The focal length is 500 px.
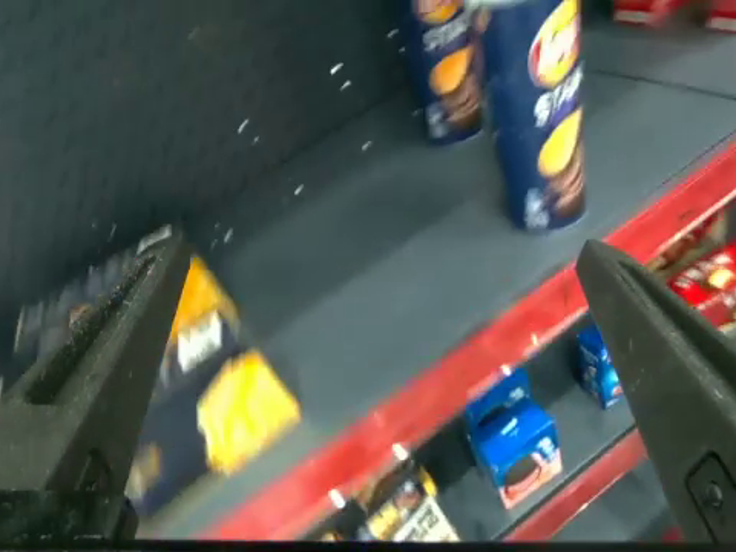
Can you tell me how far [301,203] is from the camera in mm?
575

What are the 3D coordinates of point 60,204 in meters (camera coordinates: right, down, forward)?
(-0.289, -0.067, 0.453)

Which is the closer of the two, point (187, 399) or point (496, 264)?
point (187, 399)

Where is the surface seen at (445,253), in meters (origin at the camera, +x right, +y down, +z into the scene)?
(0.069, -0.020, 0.452)

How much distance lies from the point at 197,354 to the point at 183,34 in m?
0.309

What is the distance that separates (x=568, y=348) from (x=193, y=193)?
60.0cm

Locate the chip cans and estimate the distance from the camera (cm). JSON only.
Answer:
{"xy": [545, 124], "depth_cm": 35.4}

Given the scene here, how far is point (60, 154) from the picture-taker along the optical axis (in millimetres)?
435

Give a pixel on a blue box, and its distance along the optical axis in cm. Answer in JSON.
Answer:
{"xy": [187, 402], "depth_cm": 31.4}

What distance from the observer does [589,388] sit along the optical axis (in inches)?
28.84

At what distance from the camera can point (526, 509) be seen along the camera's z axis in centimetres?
66.6

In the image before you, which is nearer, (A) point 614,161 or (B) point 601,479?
(A) point 614,161

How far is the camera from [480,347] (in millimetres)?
390

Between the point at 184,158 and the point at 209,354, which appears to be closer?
the point at 209,354

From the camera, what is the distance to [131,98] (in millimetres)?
447

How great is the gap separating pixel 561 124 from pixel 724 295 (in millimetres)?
487

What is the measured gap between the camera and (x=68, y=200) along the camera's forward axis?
0.455 meters

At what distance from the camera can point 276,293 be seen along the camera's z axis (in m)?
0.486

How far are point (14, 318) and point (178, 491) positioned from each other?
10.85 inches
